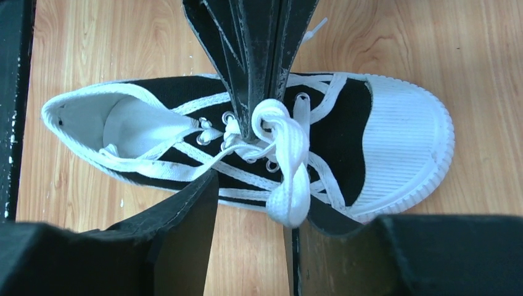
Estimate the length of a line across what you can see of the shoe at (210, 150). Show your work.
Real size ≈ 22.0 cm
Opposite edges: (75, 153), (453, 147)
Size in pixels = √((453 - 75)² + (153 - 147)²) = 378 px
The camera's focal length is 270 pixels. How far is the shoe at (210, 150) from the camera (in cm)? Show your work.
Depth = focal length · real size / size in pixels = 270 · 22.0 / 378 = 15.7 cm
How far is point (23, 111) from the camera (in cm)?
29.8
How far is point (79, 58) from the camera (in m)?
0.281
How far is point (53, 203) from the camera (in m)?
0.263
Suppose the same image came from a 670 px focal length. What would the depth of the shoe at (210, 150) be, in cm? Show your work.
Depth = focal length · real size / size in pixels = 670 · 22.0 / 378 = 39.0 cm
